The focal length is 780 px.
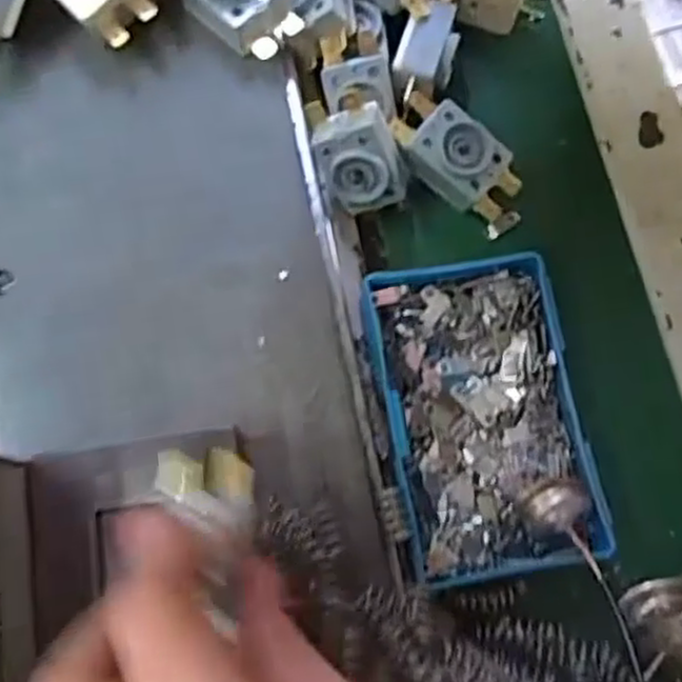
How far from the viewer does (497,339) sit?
30.8cm

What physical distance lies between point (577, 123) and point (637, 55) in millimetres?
43

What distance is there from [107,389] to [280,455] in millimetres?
68

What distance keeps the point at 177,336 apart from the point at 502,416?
0.416 feet

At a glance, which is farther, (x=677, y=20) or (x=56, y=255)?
(x=677, y=20)

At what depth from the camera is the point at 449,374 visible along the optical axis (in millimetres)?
307

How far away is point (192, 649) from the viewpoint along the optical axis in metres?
0.16

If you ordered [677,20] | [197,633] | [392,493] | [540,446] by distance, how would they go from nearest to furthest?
1. [197,633]
2. [392,493]
3. [540,446]
4. [677,20]

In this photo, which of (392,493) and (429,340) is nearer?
(392,493)

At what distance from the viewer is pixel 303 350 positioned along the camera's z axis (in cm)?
28.6

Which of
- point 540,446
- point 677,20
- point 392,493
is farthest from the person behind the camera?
point 677,20

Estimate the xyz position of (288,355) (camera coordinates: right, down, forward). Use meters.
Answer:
(-0.019, 0.005, 0.285)

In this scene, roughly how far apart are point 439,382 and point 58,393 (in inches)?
5.60

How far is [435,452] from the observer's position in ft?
0.98

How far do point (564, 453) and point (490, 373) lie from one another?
1.59 inches

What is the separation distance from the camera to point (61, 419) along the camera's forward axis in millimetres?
280

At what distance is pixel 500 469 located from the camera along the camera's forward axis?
0.972 feet

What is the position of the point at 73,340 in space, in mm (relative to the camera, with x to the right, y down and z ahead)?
(-99, 0, 289)

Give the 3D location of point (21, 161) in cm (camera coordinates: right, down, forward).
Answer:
(-12.5, -7.0, 30.4)

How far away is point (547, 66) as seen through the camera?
345 mm

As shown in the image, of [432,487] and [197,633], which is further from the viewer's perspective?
[432,487]

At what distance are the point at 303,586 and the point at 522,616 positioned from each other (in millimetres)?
82

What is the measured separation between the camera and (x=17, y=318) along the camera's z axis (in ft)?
0.96
